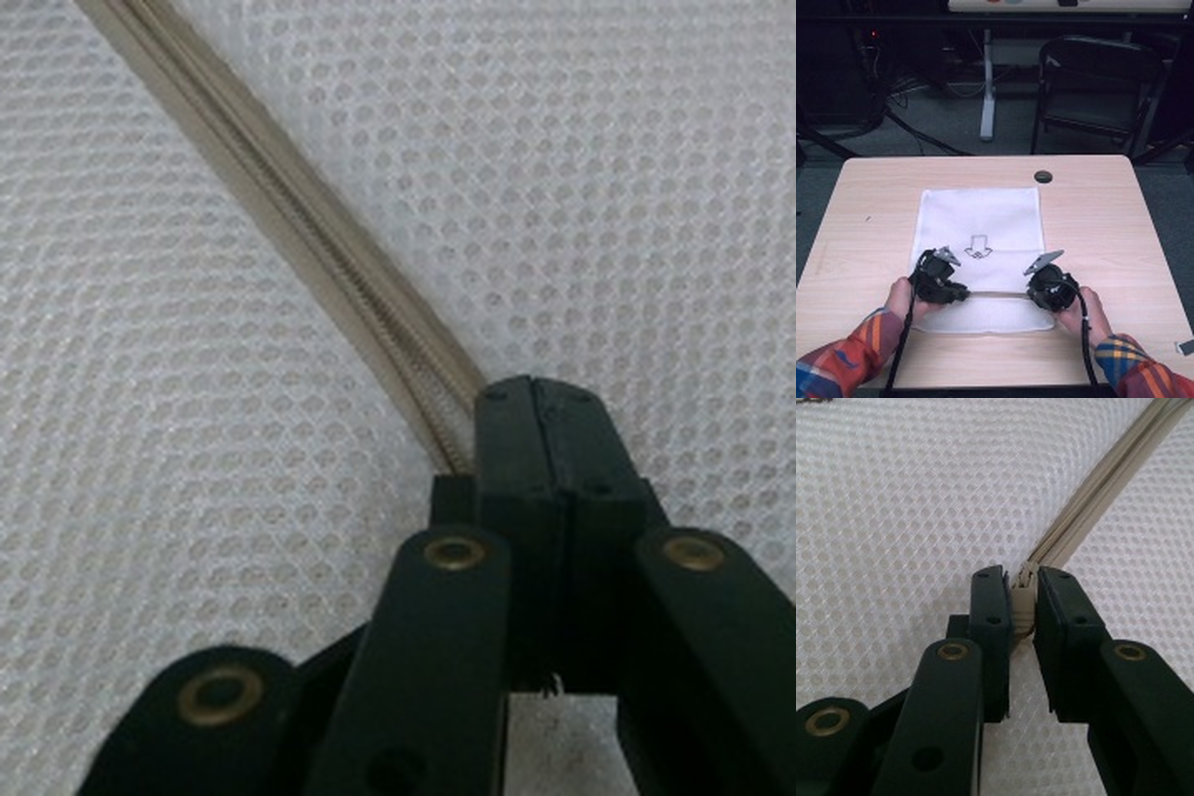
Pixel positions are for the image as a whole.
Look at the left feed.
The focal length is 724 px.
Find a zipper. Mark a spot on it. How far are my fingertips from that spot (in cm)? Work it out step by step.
Where the fingertips would meet: pixel (526, 439), depth: about 11.2 cm
Zipper: pixel (266, 174), depth: about 12.5 cm
Ahead = object depth - fingertip depth = 12.5 - 11.2 = 1.3 cm
Right of the fingertips: about -4.4 cm
Down from the fingertips: about -4.5 cm
Straight-line distance = sqrt(ahead^2 + right^2 + down^2) = sqrt(1.3^2 + (-4.4)^2 + (-4.5)^2) = 6.4 cm
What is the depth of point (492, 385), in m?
0.096
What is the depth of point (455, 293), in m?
0.113
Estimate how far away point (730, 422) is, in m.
0.100
